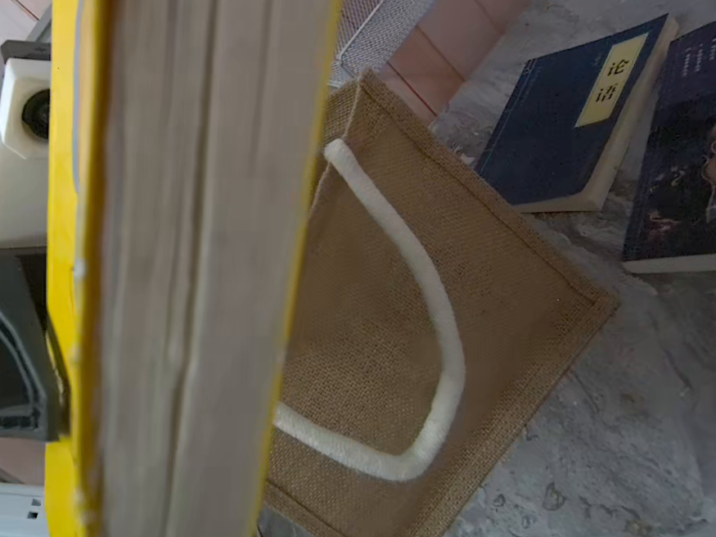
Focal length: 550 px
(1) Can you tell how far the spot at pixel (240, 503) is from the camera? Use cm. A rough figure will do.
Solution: ~6 cm
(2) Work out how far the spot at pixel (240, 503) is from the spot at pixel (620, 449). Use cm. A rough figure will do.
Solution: ~39 cm
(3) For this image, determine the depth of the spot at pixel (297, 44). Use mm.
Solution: ~51 mm
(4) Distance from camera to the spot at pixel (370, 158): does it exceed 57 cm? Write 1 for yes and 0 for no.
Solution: 0
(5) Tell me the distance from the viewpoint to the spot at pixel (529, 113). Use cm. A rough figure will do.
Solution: ~62 cm
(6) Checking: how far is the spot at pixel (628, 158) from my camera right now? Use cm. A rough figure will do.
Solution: ~53 cm
